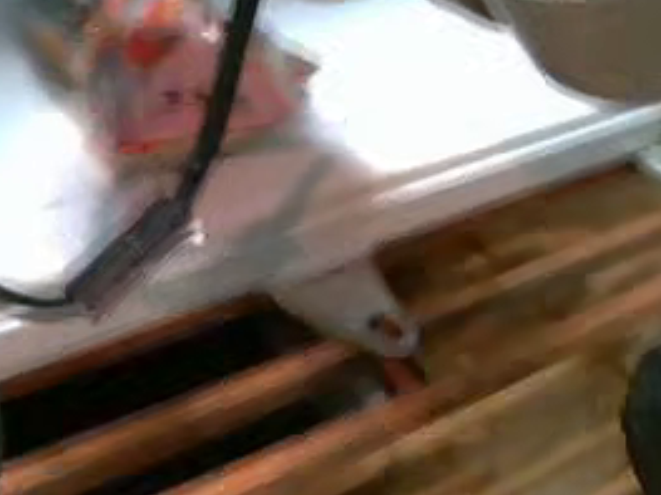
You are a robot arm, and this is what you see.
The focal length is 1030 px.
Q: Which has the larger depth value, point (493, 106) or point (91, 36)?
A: Point (493, 106) is farther.
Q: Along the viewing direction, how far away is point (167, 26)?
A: About 11.9 inches from the camera.
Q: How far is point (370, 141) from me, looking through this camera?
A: I'd say 13.8 inches.
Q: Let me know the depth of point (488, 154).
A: Depth: 14.7 inches.
